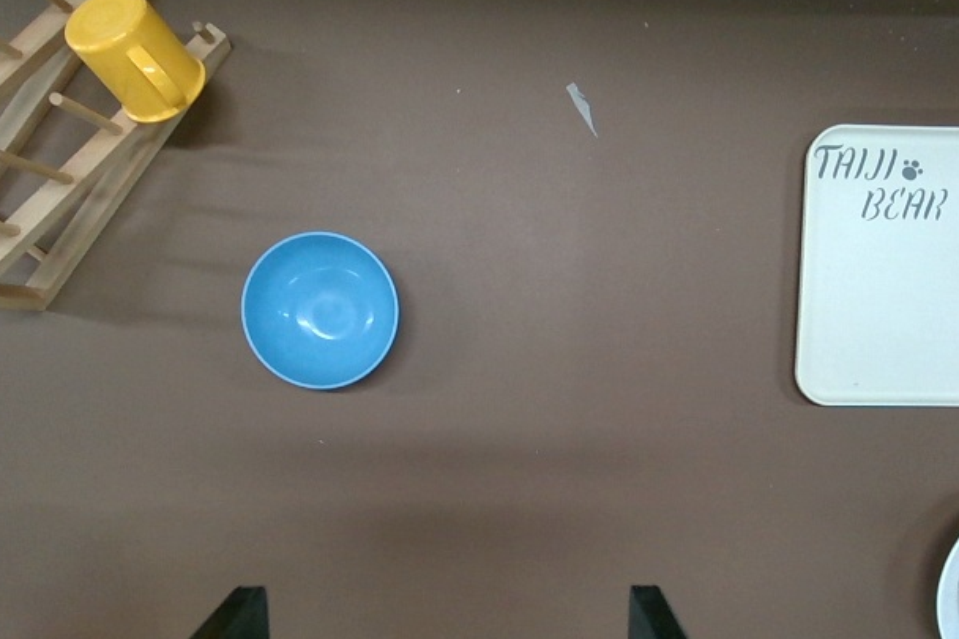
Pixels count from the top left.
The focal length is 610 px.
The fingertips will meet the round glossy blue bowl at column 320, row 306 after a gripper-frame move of 0.145m left, 0.083m up and 0.405m forward.
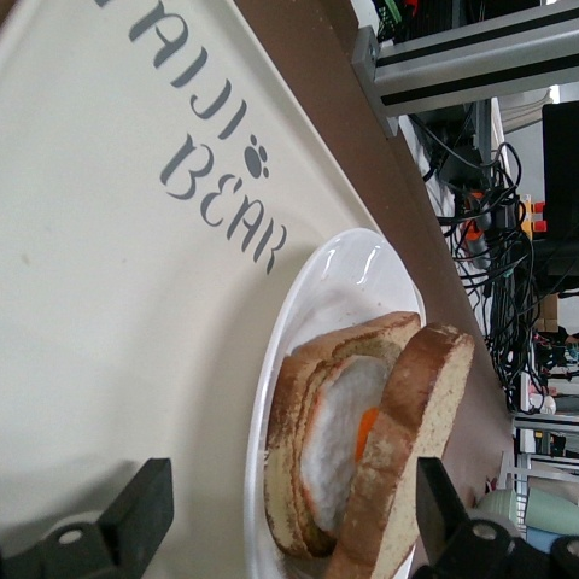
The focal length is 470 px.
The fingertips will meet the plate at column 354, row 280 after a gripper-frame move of 0.027m right, 0.061m up and 0.108m forward.
